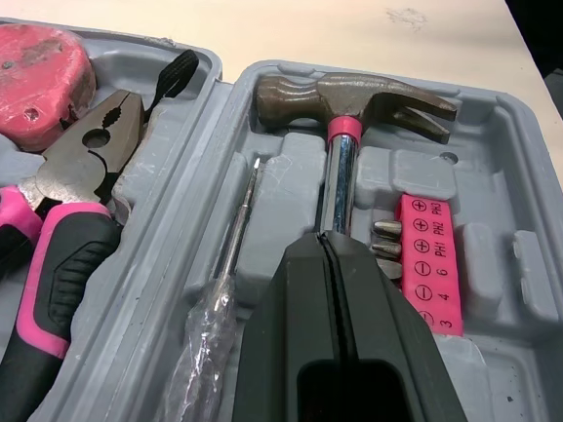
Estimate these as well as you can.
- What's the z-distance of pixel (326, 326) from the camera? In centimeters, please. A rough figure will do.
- 6 centimeters
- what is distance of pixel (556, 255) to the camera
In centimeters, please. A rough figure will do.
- 11 centimeters
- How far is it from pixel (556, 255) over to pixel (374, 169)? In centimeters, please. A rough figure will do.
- 6 centimeters
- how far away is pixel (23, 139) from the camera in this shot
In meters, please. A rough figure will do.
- 0.14 meters
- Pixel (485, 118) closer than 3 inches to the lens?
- nope
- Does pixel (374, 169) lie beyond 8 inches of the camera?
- nope
